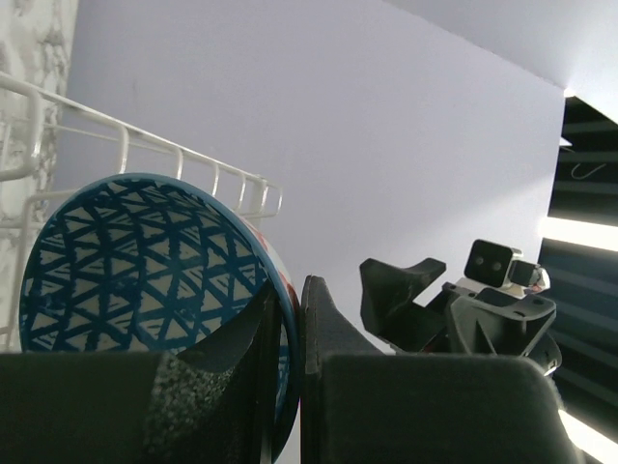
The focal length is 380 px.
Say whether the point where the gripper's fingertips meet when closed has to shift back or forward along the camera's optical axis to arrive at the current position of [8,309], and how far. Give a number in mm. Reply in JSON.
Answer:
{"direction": "forward", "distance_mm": 208}

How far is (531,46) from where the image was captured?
69.3 cm

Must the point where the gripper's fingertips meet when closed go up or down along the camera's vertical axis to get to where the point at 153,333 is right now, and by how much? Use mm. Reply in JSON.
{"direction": "down", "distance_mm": 25}

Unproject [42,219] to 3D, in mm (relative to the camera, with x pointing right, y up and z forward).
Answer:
(-317, 20, 439)

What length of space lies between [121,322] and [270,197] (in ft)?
1.543

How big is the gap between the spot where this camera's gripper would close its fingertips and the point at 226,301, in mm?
36

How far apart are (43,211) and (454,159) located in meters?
0.682

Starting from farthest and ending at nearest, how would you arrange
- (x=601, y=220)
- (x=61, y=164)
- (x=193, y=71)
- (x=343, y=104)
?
(x=601, y=220) → (x=343, y=104) → (x=193, y=71) → (x=61, y=164)

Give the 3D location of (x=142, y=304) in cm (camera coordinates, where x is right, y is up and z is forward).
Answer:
(-7.7, -3.0, 17.0)

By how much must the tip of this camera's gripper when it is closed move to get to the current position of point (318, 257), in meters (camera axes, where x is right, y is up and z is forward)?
(0.017, -0.017, 0.519)

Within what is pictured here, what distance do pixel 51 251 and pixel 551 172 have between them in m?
0.972

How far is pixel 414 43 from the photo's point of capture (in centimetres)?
68.0

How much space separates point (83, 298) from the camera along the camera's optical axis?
16.0 centimetres

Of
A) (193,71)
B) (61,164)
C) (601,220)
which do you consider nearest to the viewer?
(61,164)

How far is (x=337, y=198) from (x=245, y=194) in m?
0.162

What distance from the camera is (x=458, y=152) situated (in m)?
0.747

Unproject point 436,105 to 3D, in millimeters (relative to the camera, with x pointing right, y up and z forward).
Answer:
(236, 249, 715)

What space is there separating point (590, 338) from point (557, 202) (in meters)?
0.729

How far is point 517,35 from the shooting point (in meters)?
0.669

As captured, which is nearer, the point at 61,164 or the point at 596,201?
the point at 61,164

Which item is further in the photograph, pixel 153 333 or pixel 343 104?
pixel 343 104

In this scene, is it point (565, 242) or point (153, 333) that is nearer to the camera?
point (153, 333)

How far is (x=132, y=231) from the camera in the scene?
158 millimetres

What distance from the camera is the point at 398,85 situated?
2.230ft

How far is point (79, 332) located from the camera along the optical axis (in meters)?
0.159

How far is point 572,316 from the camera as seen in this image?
1.948 meters

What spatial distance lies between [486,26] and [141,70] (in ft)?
1.905
